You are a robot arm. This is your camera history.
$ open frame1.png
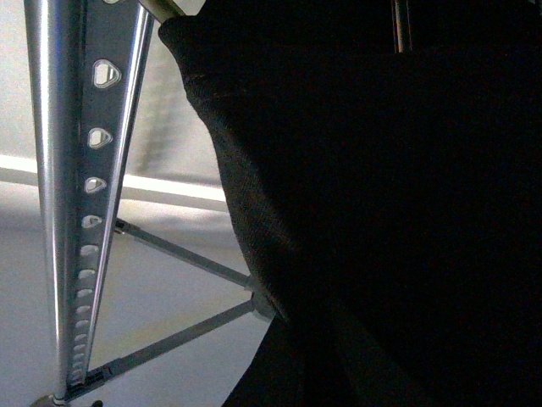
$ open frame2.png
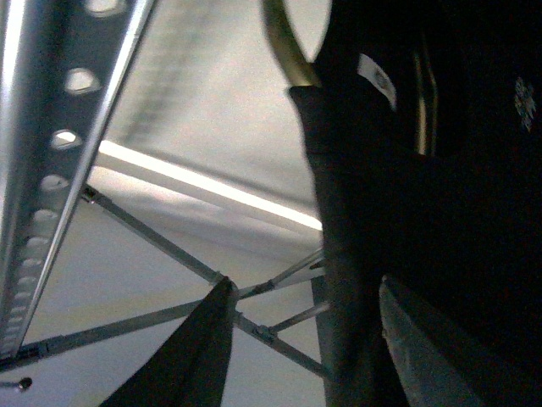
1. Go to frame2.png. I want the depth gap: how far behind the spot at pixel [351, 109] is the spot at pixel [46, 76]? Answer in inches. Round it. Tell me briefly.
It's 2 inches deeper.
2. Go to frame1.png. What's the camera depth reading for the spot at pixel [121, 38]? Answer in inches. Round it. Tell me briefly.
Somewhere near 8 inches.
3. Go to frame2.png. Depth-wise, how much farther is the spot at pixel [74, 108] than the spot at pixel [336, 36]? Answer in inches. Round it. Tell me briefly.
About 2 inches further away.
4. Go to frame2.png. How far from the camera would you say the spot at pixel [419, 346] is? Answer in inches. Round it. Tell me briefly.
The spot at pixel [419, 346] sits about 3 inches away.
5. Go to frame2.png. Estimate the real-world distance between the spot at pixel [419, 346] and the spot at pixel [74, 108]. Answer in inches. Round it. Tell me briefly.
Approximately 9 inches.
